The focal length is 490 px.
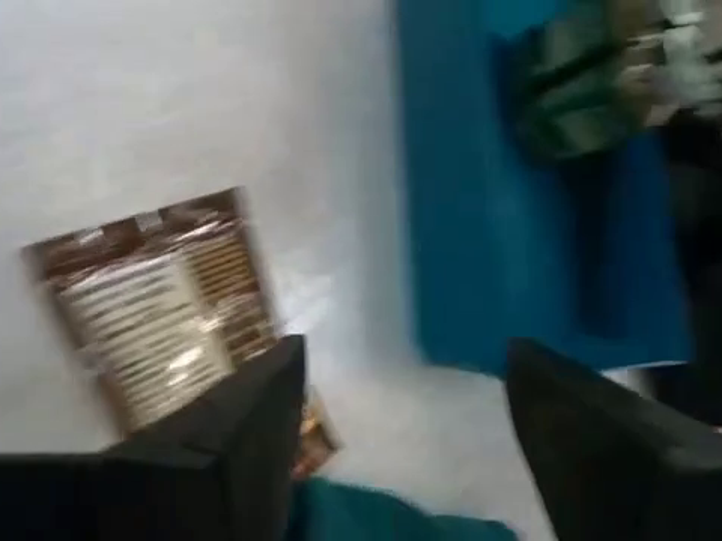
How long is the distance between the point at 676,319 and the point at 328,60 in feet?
0.889

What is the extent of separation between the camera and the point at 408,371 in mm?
249

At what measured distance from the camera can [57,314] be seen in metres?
0.164

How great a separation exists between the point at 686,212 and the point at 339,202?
12.54 inches

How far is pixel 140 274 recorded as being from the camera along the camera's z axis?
18.1 centimetres

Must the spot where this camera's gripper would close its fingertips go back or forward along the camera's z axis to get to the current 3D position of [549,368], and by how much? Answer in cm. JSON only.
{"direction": "back", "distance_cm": 2.5}

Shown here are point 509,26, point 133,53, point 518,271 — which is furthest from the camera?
point 509,26

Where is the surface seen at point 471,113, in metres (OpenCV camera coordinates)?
(0.053, -0.076, 0.234)

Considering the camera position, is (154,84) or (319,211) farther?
(319,211)

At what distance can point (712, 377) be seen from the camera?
401 millimetres

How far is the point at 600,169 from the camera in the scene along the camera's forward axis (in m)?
0.364

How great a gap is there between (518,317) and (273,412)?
258 mm

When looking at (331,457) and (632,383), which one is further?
(632,383)

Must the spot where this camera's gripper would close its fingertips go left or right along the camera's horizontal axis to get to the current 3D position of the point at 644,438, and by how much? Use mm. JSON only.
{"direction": "right", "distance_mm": 25}

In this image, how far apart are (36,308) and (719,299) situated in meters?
0.486

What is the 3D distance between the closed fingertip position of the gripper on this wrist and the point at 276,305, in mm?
113

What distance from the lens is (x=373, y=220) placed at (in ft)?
0.824

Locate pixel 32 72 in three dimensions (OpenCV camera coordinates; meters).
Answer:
(-0.115, -0.069, 0.171)

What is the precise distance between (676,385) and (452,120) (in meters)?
0.321

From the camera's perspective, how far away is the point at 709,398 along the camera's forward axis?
405 mm

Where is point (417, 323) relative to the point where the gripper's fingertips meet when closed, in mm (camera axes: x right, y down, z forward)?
(19, 8, 148)

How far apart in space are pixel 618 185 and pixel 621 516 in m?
0.337

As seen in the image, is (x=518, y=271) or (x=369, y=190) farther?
(x=518, y=271)

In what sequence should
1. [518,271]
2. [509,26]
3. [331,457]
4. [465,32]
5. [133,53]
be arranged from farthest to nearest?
[509,26]
[518,271]
[465,32]
[331,457]
[133,53]

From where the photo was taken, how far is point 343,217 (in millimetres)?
241

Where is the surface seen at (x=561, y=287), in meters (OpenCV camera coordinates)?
(0.142, 0.012, 0.342)

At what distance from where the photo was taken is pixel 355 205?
0.246 metres
